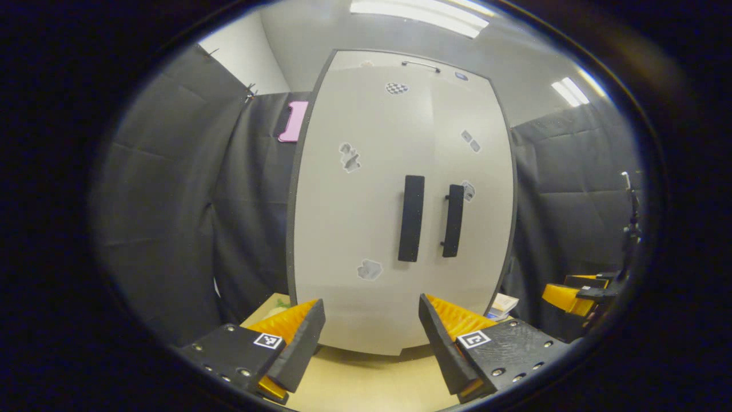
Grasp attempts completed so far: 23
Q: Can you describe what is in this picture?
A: A fisheye view shows black and orange gripper fingers in front of a pale panel with two black bars and several grey stickers, with dark curtains on either side.
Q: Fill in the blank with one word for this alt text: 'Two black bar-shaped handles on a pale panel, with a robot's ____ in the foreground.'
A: gripper
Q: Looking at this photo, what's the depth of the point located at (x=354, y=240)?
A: The distance between the lens and the point located at (x=354, y=240) is 13.9 inches.
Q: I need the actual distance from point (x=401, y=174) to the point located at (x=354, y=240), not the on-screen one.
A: The straight-line distance between point (x=401, y=174) and the point located at (x=354, y=240) is 6.9 inches.
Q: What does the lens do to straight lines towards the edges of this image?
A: Bends them, like a fisheye
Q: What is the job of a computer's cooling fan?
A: It moves air to carry heat away from the components so they don't overheat.
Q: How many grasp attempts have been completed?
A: 23 grasp attempts
